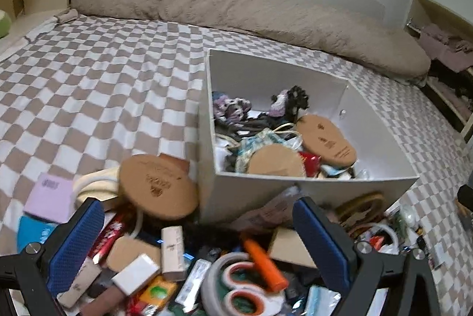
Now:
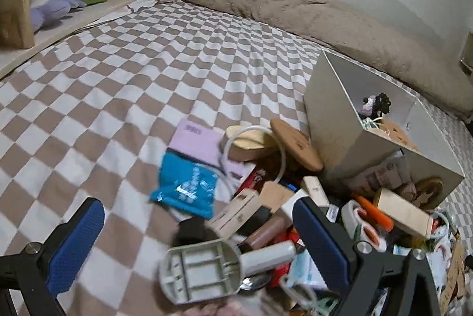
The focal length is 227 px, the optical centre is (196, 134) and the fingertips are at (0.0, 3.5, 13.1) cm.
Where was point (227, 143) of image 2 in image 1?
[70, 201]
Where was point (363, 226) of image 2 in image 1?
[235, 291]
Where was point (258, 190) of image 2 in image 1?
[105, 251]
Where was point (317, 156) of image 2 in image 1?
[191, 193]
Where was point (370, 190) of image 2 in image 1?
[264, 229]
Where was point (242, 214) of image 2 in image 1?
[78, 284]
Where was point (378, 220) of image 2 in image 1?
[265, 276]
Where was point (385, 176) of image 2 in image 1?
[279, 216]
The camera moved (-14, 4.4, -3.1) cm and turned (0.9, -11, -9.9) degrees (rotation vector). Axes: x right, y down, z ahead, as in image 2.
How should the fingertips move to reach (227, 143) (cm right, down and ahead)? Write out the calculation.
Match in image 1: (70, 201)
Lens distortion: too large to triangulate
Depth ≈ 26.3 cm
Right of the camera = (x - centre x) · depth / focal length = (227 - 196) · 26.3 / 227 = 3.6 cm
Down from the camera = (y - centre y) · depth / focal length = (143 - 134) · 26.3 / 227 = 1.0 cm
Offset = (right, down, depth) - fingertips = (3.6, 1.0, 26.3) - (0.0, 3.5, 13.1) = (3.6, -2.5, 13.2) cm
Between the fingers? no
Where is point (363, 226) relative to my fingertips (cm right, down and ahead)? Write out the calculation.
Match in image 1: (235, 291)
Lens distortion: too large to triangulate
Depth ≈ 17.9 cm
Right of the camera ≈ 17.9 cm
Down from the camera ≈ 9.8 cm
Offset = (right, down, depth) - fingertips = (17.9, 9.8, 17.9) - (0.0, 3.5, 13.1) = (17.9, 6.3, 4.8) cm
Between the fingers? no
